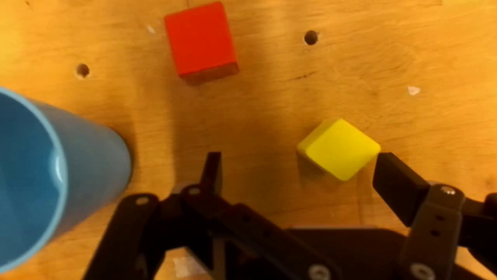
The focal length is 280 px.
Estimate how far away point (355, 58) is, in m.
0.200
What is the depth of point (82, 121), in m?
0.156
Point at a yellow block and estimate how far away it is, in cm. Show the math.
Pixel: (342, 150)
Edge pixels: (323, 170), (354, 126)
Size in the image = √((354 − 323)² + (170 − 126)²) = 54 px
Real size ≈ 3.2 cm
Depth = focal length × real size ÷ size in the image = 280 × 3.2 ÷ 54 = 16.6 cm
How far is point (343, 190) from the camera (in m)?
0.197
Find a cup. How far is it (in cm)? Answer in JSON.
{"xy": [91, 155], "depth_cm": 14.3}
